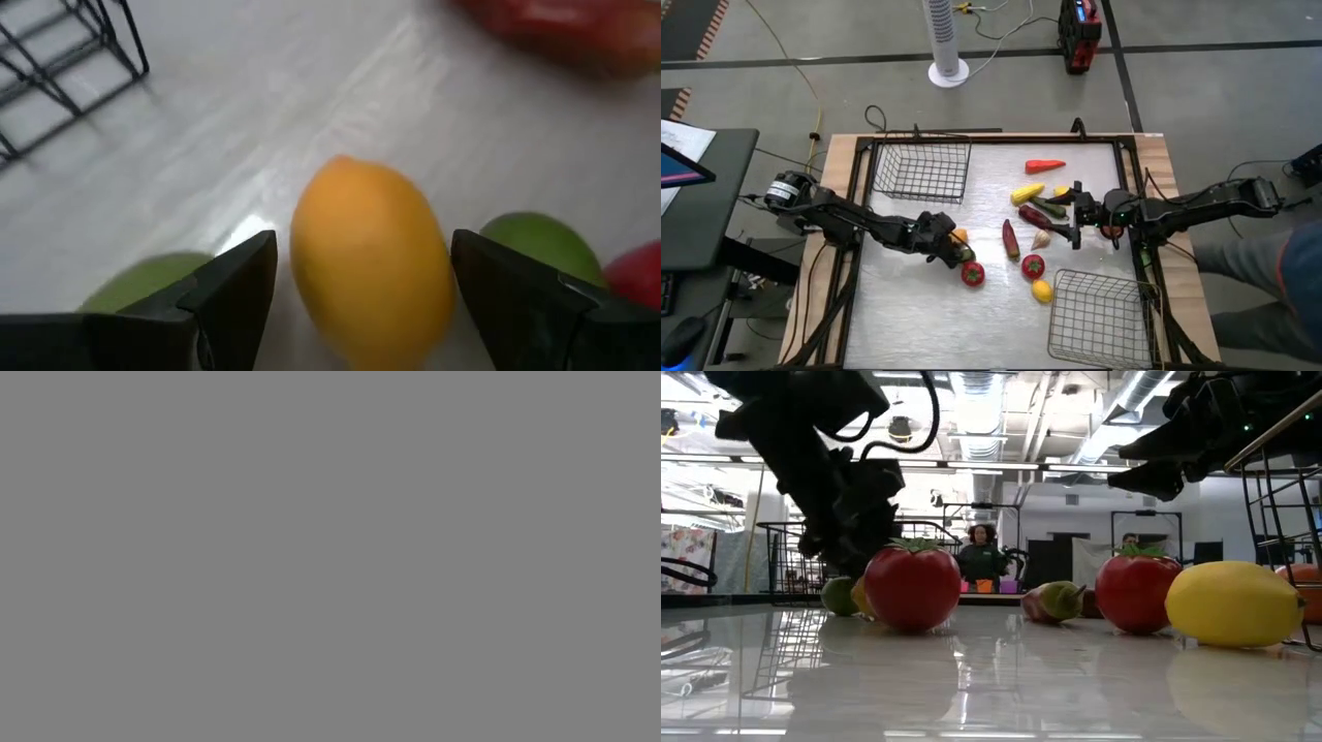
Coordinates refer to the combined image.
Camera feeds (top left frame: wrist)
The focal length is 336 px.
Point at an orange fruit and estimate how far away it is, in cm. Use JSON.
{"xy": [371, 270], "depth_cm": 9.4}
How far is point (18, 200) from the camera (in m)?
0.136
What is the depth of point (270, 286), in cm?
9.6
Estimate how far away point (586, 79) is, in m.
0.195
